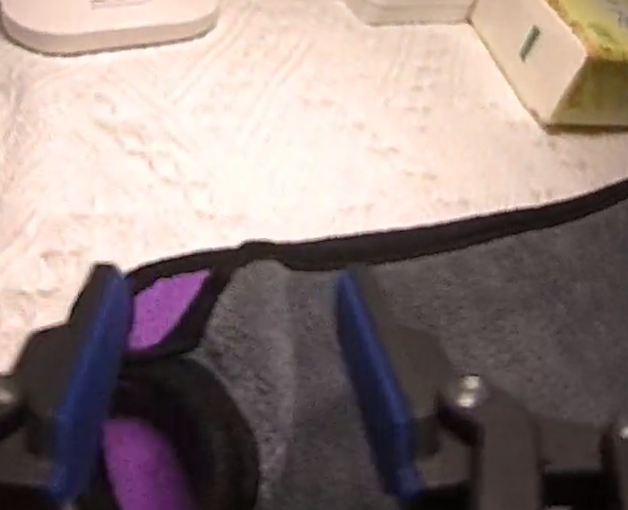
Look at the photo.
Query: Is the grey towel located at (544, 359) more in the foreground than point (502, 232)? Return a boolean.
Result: true
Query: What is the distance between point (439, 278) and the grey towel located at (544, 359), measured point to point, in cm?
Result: The direct distance between point (439, 278) and the grey towel located at (544, 359) works out to 4.6cm.
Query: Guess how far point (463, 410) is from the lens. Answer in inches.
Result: Point (463, 410) sits 3.2in from the camera.
